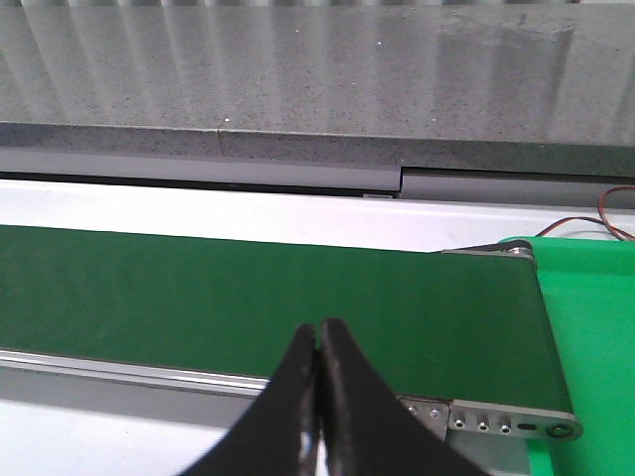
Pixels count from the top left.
Question: If I'm looking through this camera, how far away is pixel column 465, row 374?
Answer: 34 centimetres

Question: If I'm looking through this camera, how far away is pixel column 485, row 204?
Answer: 62 centimetres

Question: If I'm looking through this camera, how far away is pixel column 31, row 201?
Answer: 66 centimetres

Question: If I'm looking through this camera, how far away is pixel column 607, row 116?
Answer: 59 centimetres

Question: If I'm looking through this camera, how far away is pixel column 491, row 193?
Answer: 62 centimetres

Question: If I'm looking through this camera, how far away is pixel column 518, row 81?
Answer: 68 centimetres

